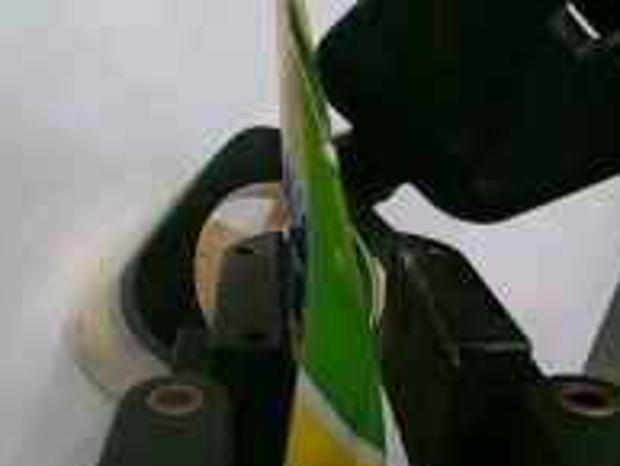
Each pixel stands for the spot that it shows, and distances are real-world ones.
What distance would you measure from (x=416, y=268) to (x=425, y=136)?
3.94 inches

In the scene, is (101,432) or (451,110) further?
(101,432)

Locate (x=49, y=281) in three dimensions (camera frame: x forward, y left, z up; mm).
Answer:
(237, 91, -17)

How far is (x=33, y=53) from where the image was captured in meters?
0.26

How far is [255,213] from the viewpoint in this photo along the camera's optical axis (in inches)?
7.71

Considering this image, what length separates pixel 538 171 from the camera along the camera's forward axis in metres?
0.19

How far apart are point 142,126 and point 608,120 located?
17.0cm

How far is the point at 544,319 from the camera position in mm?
355

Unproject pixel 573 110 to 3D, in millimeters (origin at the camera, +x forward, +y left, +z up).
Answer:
(169, -61, 28)

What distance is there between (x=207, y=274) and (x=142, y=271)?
17mm

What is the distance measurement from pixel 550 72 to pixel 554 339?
222 millimetres

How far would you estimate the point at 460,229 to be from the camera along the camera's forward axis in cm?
34.2

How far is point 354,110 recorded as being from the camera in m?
0.20

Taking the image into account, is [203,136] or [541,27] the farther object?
[203,136]

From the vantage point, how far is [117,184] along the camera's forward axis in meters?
0.26

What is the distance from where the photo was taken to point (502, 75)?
0.17 metres

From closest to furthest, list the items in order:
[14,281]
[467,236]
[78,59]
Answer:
[14,281] → [78,59] → [467,236]
